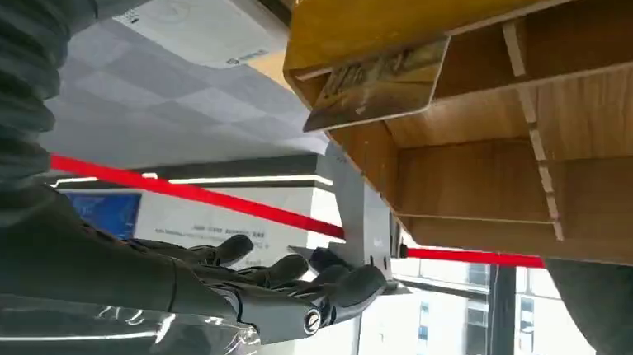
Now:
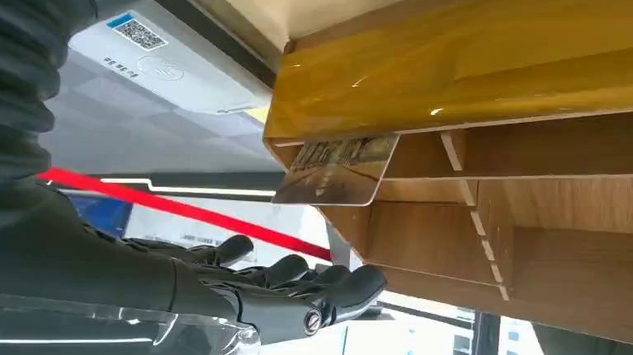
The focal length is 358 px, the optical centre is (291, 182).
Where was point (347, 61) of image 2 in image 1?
out of view
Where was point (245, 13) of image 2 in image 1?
out of view
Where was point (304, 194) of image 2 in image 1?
[342, 115]
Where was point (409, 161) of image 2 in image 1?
[455, 77]
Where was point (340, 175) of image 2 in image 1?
[383, 89]
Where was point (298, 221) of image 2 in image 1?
[309, 201]
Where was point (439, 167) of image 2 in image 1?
[493, 78]
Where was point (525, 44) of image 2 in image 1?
out of view
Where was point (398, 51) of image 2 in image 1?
out of view
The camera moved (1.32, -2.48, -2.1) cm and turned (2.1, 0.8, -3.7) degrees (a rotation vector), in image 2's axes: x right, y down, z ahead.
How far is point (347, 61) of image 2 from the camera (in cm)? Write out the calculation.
In image 1: out of view, so can't triangulate
Estimated depth ≈ 18.3 cm
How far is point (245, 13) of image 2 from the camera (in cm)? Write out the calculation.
In image 1: out of view, so can't triangulate
Estimated depth ≈ 20.5 cm
